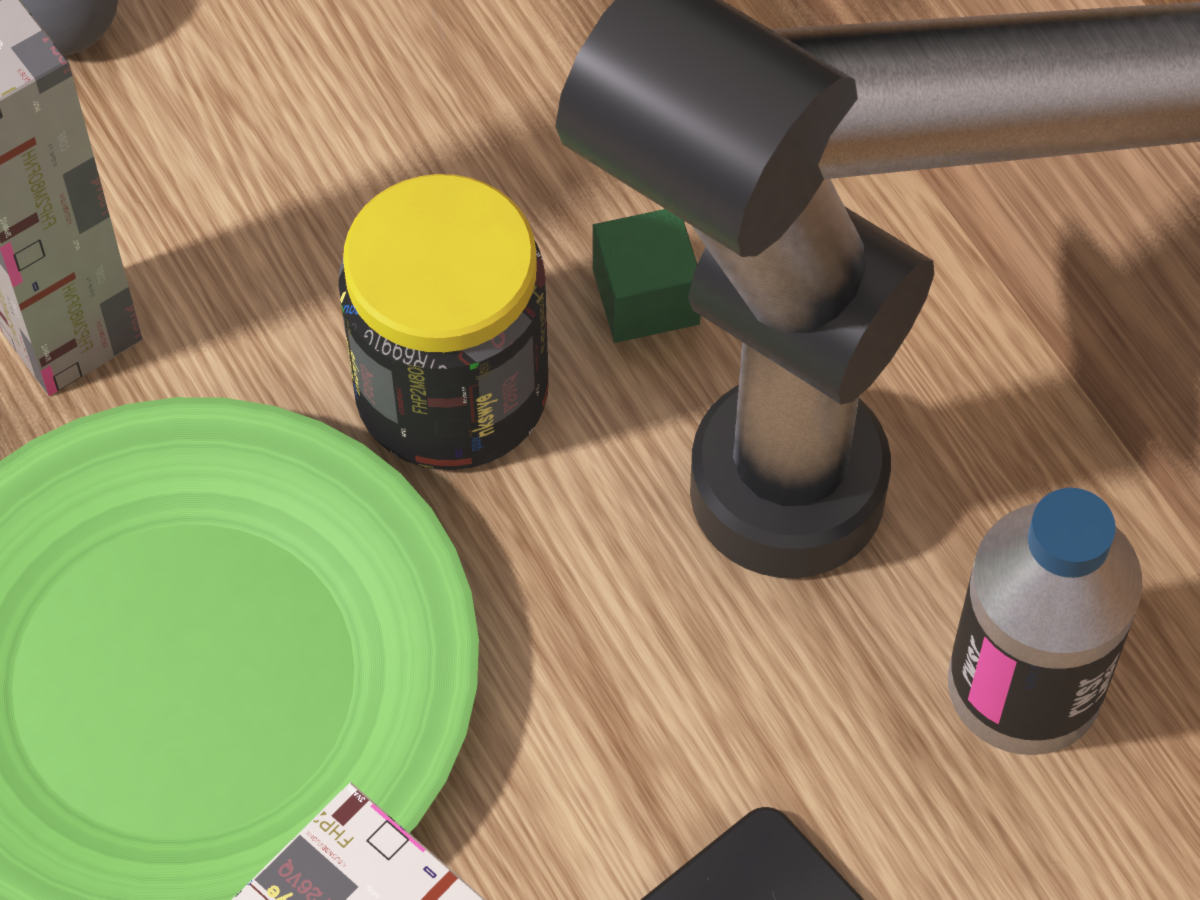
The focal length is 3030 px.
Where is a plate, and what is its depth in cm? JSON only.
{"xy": [214, 647], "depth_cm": 121.7}
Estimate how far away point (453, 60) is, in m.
1.36
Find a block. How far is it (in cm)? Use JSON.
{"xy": [644, 274], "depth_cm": 126.0}
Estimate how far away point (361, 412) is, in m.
1.26
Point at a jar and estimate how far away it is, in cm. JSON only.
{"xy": [445, 321], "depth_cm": 116.5}
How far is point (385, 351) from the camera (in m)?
1.18
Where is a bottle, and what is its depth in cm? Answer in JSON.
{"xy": [1044, 623], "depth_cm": 110.8}
